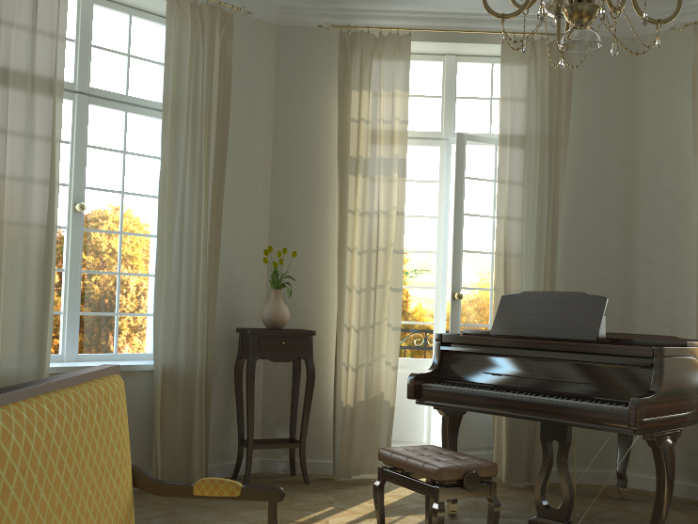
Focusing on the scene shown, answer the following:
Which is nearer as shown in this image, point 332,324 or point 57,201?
point 57,201

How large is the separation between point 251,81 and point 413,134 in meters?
1.38

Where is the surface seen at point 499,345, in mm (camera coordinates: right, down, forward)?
(895, 497, 4922)

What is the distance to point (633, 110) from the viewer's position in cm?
651

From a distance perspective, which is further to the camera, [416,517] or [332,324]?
[332,324]

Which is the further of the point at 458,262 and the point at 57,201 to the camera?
the point at 458,262

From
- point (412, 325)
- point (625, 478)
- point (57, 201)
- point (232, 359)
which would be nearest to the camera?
point (57, 201)

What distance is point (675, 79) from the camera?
6.29 meters

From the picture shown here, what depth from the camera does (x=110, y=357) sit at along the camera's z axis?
590 cm

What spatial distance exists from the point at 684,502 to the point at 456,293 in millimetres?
2203

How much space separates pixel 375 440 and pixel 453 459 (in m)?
2.25

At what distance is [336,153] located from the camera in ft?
21.5

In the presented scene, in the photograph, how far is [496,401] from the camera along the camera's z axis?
15.3ft

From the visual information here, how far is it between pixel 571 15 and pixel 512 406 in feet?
8.31

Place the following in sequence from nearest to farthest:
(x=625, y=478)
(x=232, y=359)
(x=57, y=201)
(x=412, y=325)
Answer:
(x=57, y=201), (x=625, y=478), (x=232, y=359), (x=412, y=325)

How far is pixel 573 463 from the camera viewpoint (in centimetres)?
639

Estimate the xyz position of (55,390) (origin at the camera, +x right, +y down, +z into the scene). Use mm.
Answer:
(-759, 333, 2158)

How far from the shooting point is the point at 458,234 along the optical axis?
6.50m

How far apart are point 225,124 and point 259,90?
598mm

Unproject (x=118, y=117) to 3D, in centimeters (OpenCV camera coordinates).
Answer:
(-164, -103, 600)

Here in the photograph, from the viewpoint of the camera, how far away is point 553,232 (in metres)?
6.27

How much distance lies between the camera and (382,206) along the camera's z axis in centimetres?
636

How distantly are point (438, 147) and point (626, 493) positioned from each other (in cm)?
303
